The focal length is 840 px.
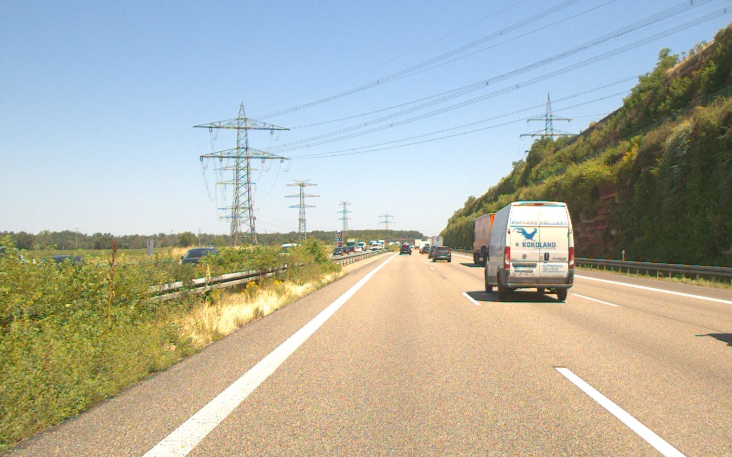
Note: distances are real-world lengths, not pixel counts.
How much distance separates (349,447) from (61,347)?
4.13 m

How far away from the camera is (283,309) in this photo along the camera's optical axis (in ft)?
64.1

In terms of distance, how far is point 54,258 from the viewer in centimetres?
1055

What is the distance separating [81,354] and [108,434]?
6.24 feet

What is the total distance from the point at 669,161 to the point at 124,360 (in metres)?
48.2

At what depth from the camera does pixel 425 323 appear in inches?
650

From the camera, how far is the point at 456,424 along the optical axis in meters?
7.10

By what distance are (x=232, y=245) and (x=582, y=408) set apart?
16.7m

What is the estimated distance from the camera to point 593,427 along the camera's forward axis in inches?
275

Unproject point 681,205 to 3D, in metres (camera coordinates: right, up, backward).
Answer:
(18.55, 1.31, -48.38)

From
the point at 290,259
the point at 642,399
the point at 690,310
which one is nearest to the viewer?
the point at 642,399

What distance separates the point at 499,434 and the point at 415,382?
2.65m

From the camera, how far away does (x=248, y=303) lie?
1968 centimetres

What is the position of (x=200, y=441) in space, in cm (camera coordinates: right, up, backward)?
(-126, -156, -650)

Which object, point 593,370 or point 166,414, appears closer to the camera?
point 166,414

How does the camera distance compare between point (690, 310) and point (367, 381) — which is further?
point (690, 310)

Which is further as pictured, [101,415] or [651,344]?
[651,344]

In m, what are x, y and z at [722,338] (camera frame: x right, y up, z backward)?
(6.04, -1.78, -13.88)

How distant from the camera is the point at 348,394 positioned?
858 cm

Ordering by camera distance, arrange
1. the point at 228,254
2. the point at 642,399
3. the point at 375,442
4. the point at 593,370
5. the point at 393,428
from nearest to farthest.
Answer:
the point at 375,442 < the point at 393,428 < the point at 642,399 < the point at 593,370 < the point at 228,254

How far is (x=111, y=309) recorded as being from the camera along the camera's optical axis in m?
10.6

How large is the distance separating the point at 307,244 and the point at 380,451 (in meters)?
34.2

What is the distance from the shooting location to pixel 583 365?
10583 mm
